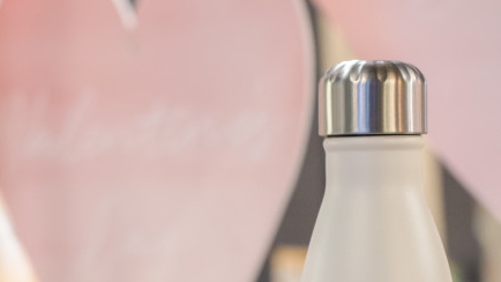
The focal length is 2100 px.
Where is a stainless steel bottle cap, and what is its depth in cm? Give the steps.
Pixel: (373, 99)
Endpoints: (320, 99), (425, 98)
Apparent size = sqrt((425 - 320)**2 + (99 - 98)**2) = 105 px
Real size ~ 4.1 cm
Distance from the camera = focal length * real size / apparent size = 2100 * 4.1 / 105 = 82.0 cm
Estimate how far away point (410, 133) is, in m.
0.817
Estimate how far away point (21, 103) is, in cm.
110.4
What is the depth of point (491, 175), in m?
1.047
